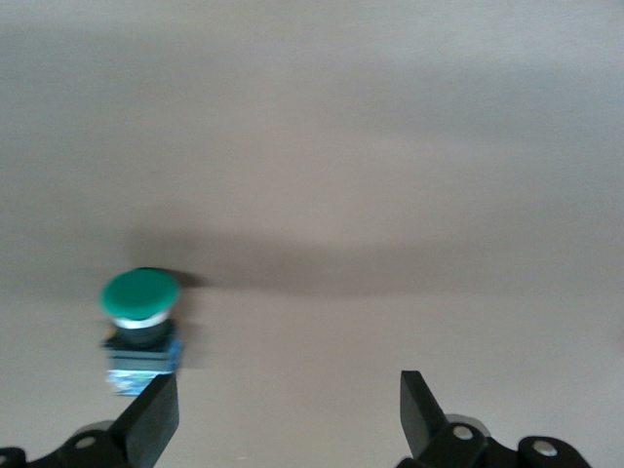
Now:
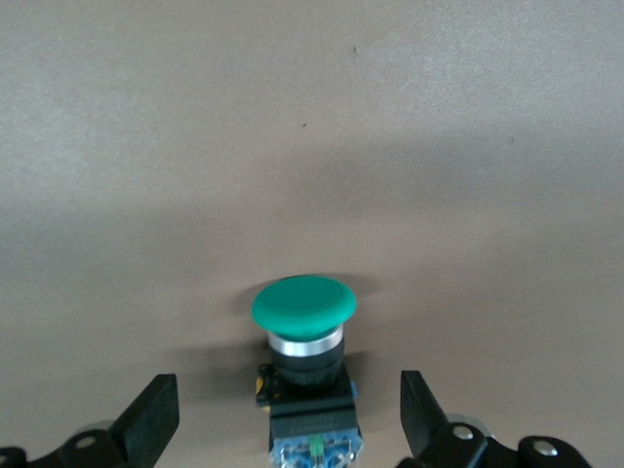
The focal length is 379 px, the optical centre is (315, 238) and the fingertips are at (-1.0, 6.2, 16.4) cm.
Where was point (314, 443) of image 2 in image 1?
[140, 375]
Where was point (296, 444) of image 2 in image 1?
[129, 374]
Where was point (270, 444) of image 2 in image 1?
[113, 370]
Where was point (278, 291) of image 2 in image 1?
[122, 284]
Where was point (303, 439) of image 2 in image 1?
[133, 372]
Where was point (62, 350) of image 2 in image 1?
out of view
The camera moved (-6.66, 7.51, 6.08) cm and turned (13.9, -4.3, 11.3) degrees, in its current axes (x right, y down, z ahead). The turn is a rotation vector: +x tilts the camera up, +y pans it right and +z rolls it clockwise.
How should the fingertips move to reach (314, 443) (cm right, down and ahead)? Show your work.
In image 1: (140, 375)
Lens distortion: small
Corrected for the turn = (140, 375) rotated by (-13.9, 4.3, -11.3) degrees = (194, 519)
Shift in x = 194 - 314 = -120 px
Pixels from centre = 194 - 315 = -121 px
Depth = (focal length × move right - pixels from centre × move ahead) / shift = (379 × (-6.66) - (-121) × 6.08) / (-120) = (-2524.14 - (-735.68)) / (-120) = -1788.46 / (-120) = 14.9 cm
Right of the camera = (x - centre x) × depth / focal length = (314 - 315) × 14.9 / 379 = 0.0 cm
Down from the camera = (y - centre y) × depth / focal length = (443 - 238) × 14.9 / 379 = 8.1 cm
Offset = (right, down, depth) - fingertips = (0.0, 8.1, 14.9) - (-1.0, 6.2, 16.4) = (1.0, 1.9, -1.5) cm
Between the fingers? maybe
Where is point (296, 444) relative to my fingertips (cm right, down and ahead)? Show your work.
In image 1: (129, 374)
Lens distortion: small
Corrected for the turn = (129, 374) rotated by (-13.9, 4.3, -11.3) degrees = (183, 520)
Shift in x = 183 - 296 = -113 px
Pixels from centre = 183 - 315 = -132 px
Depth = (focal length × move right - pixels from centre × move ahead) / shift = (379 × (-6.66) - (-132) × 6.08) / (-113) = (-2524.14 - (-802.56)) / (-113) = -1721.58 / (-113) = 15.2 cm
Right of the camera = (x - centre x) × depth / focal length = (296 - 315) × 15.2 / 379 = -0.8 cm
Down from the camera = (y - centre y) × depth / focal length = (444 - 238) × 15.2 / 379 = 8.3 cm
Offset = (right, down, depth) - fingertips = (-0.8, 8.3, 15.2) - (-1.0, 6.2, 16.4) = (0.2, 2.1, -1.2) cm
Between the fingers? no
